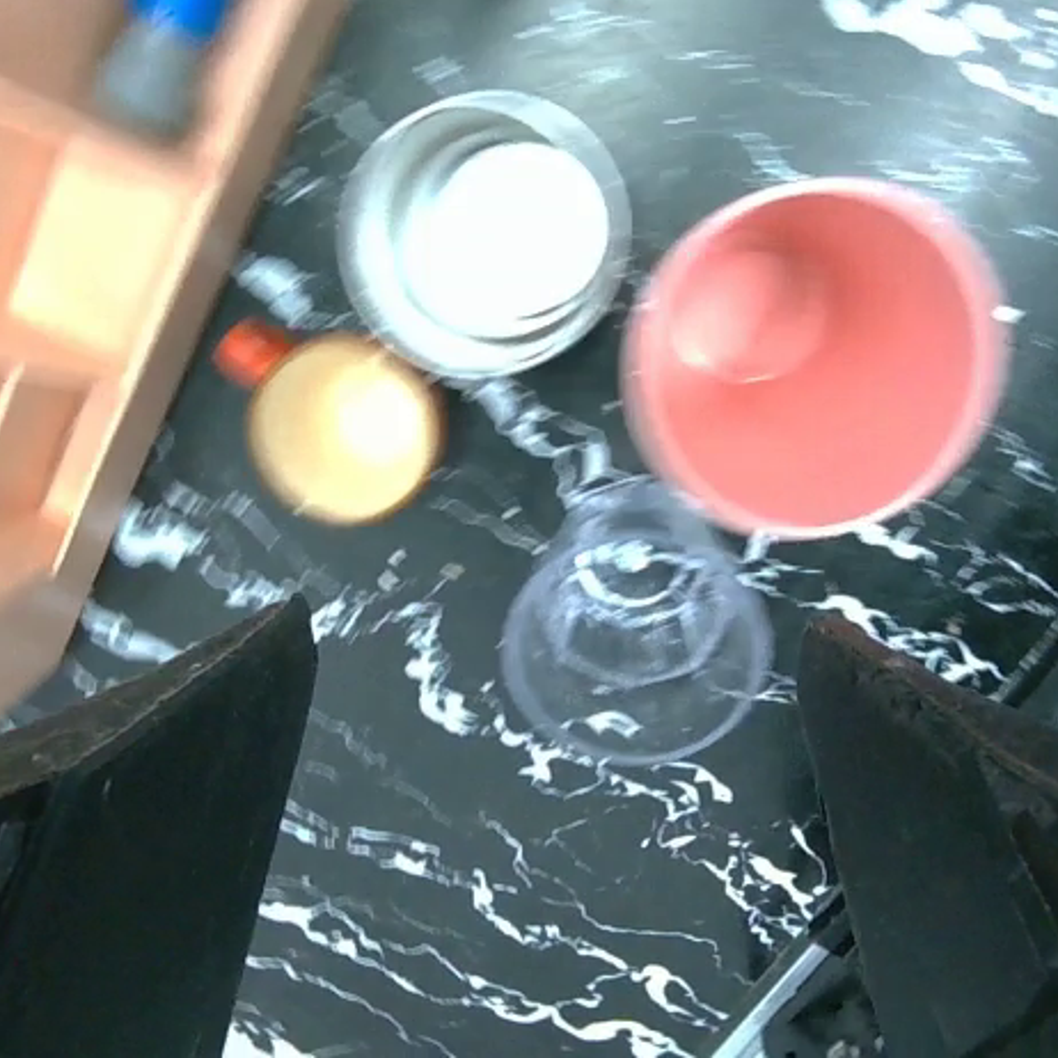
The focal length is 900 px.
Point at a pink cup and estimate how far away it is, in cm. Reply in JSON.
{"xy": [818, 346], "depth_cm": 32.8}
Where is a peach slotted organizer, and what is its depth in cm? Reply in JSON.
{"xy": [56, 255], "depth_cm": 32.3}
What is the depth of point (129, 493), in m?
0.379
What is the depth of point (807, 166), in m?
0.318
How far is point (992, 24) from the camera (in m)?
0.299
